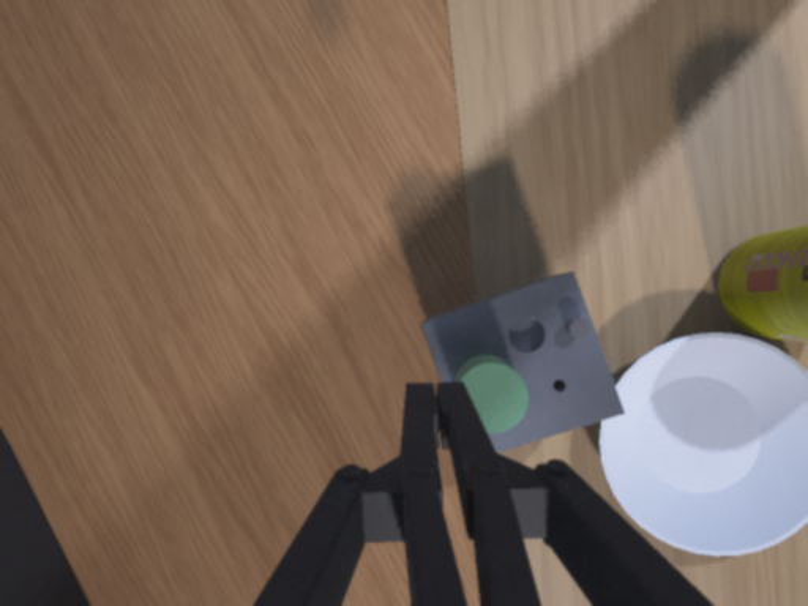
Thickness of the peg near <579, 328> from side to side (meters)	0.011
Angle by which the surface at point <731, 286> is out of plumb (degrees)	0
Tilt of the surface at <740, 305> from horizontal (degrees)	90
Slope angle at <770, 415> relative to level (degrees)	28
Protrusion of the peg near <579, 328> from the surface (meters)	0.010
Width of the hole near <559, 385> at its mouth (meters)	0.007
